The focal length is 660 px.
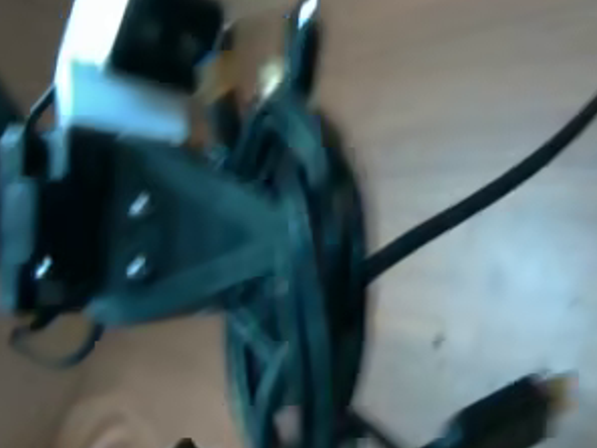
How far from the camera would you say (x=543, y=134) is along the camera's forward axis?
0.486 meters

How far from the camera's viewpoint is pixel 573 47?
49.5cm

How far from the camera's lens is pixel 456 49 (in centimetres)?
60.6

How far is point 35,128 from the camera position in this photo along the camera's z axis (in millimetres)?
246

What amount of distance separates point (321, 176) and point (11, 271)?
127 millimetres

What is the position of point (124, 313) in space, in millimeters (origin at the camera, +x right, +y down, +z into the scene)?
(-58, 31, 237)

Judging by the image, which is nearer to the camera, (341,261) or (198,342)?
(341,261)

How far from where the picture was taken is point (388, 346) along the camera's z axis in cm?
53.2

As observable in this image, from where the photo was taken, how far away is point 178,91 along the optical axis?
266mm

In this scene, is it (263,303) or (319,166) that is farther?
(263,303)

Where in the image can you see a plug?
[509,408]

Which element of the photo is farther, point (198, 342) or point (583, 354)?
point (198, 342)

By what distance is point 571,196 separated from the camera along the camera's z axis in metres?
0.445

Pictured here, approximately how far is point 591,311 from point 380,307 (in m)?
0.199

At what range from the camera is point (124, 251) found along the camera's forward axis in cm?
23.7

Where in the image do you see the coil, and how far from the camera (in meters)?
(301, 273), 0.152 meters

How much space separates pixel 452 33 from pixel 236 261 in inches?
18.91

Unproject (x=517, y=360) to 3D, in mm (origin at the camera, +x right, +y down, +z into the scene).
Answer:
(151, 94, 430)

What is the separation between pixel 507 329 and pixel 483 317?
25 mm
